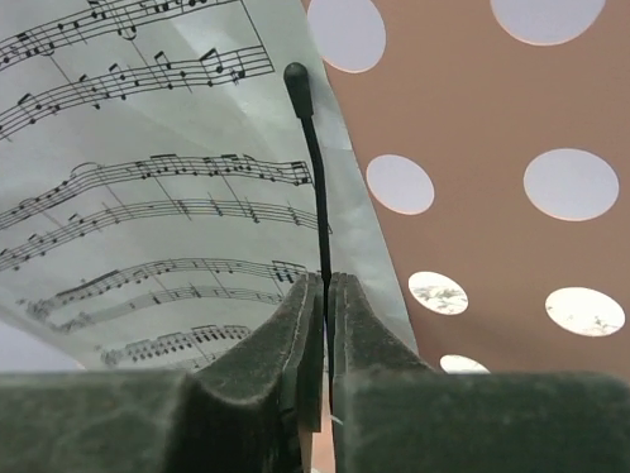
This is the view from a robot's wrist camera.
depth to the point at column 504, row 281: 13.4 centimetres
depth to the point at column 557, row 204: 10.9 centimetres
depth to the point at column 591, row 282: 11.8 centimetres
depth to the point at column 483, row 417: 3.1 centimetres
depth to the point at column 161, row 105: 15.2 centimetres
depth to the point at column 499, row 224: 12.1 centimetres
